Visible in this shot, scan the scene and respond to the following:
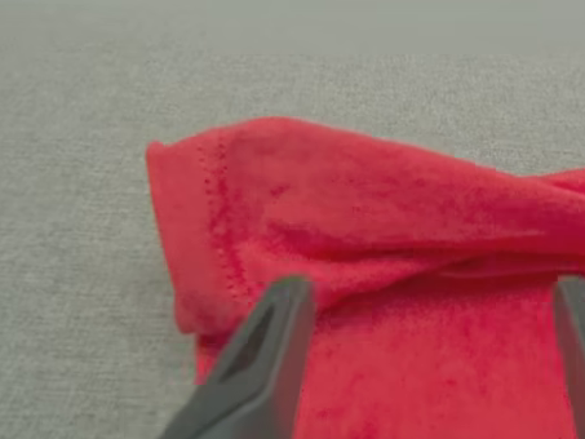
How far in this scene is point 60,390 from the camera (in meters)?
0.172

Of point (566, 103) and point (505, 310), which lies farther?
point (566, 103)

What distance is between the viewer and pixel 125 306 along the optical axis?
193mm

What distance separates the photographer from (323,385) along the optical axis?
157mm

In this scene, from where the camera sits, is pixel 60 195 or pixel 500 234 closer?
pixel 500 234

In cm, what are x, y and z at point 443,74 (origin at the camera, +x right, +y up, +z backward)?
(7.4, 7.3, -31.2)

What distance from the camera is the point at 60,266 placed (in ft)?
0.685

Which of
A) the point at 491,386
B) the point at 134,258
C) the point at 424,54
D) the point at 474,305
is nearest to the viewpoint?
the point at 491,386

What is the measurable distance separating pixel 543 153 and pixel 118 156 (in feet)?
0.534

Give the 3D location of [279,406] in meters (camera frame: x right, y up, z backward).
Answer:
(-0.002, -0.024, -0.083)

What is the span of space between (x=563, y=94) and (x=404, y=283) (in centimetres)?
16.5

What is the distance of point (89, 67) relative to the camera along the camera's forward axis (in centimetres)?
33.0

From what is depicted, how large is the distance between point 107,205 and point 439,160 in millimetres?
122

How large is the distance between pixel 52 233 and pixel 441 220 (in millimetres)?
127

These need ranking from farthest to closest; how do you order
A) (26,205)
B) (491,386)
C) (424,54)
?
1. (424,54)
2. (26,205)
3. (491,386)

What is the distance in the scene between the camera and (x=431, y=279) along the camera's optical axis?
0.182 m

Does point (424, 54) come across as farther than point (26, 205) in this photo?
Yes

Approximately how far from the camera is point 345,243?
16.2cm

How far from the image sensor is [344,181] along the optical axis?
0.514 feet

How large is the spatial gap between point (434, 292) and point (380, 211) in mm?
36

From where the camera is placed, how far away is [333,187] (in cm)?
15.7

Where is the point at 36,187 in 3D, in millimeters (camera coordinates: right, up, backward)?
(-85, 10, -242)

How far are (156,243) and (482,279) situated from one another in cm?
10.2
